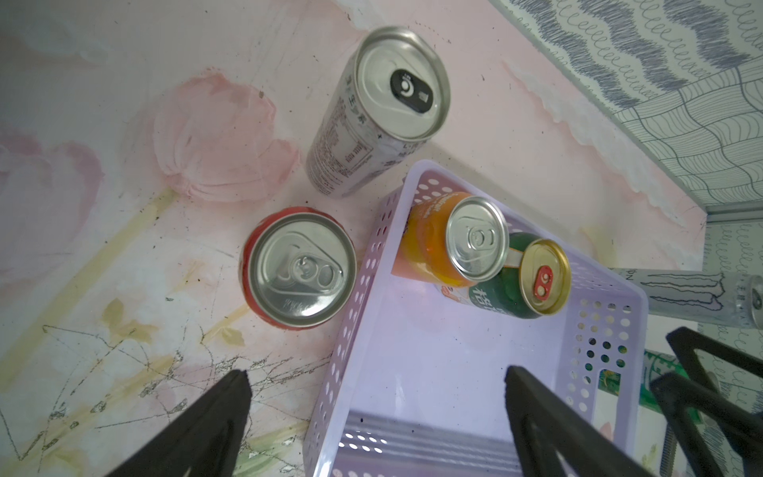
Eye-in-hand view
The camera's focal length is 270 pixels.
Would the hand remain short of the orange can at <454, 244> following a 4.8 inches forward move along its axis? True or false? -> False
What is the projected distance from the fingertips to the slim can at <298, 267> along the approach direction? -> 2.1 inches
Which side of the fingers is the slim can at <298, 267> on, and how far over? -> 1.6 inches left
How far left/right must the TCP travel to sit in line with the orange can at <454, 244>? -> 2.0 inches right
